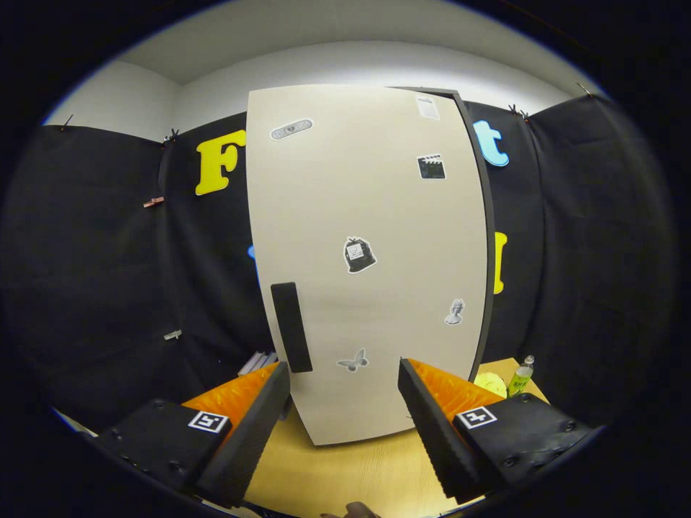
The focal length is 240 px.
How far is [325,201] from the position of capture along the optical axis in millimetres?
284

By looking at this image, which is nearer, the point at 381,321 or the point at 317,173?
the point at 317,173

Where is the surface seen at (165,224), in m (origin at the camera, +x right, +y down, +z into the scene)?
(-0.753, -0.175, 0.769)

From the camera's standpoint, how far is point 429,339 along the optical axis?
33.9 centimetres

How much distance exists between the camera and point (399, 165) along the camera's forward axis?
0.961 ft

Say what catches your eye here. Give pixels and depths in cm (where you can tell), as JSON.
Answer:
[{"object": "shoe cabinet", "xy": [372, 237], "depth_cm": 29.9}, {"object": "dark vertical handle", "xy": [291, 326], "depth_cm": 29.7}, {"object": "wooden table", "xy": [350, 467]}, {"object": "small green bottle", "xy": [520, 375], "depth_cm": 46.3}]

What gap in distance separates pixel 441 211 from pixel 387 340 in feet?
0.753

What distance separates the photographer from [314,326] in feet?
0.995

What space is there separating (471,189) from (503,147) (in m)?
0.799

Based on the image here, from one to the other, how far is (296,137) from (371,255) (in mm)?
205

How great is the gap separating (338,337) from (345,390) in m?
0.122

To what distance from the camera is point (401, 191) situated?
29.8 centimetres

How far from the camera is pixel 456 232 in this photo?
1.049ft

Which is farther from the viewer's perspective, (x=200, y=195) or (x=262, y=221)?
(x=200, y=195)

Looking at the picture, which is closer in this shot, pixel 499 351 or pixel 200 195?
pixel 200 195

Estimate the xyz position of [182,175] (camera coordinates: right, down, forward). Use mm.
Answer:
(-681, -415, 759)

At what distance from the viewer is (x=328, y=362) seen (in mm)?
315

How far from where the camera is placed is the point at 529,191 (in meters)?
0.772
